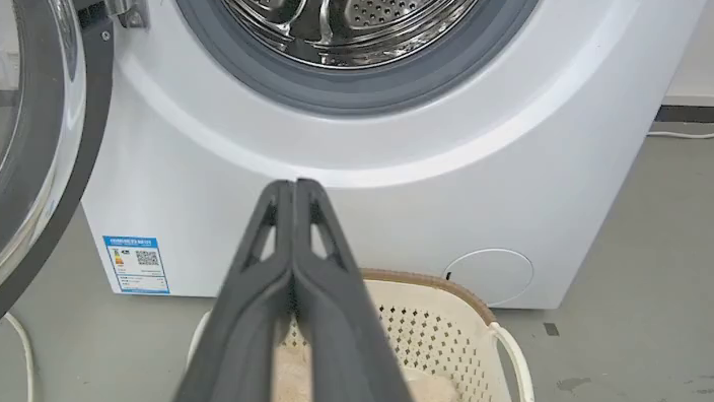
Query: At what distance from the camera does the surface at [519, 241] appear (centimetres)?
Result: About 60.9 centimetres from the camera.
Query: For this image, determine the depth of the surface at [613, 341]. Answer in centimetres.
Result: 70.6 centimetres.
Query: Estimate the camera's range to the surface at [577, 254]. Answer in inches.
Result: That's 24.7 inches.
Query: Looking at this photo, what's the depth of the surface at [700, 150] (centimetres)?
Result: Estimated at 106.3 centimetres.
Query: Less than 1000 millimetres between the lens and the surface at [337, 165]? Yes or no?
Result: Yes
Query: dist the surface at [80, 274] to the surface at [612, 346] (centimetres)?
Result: Just about 75.5 centimetres.
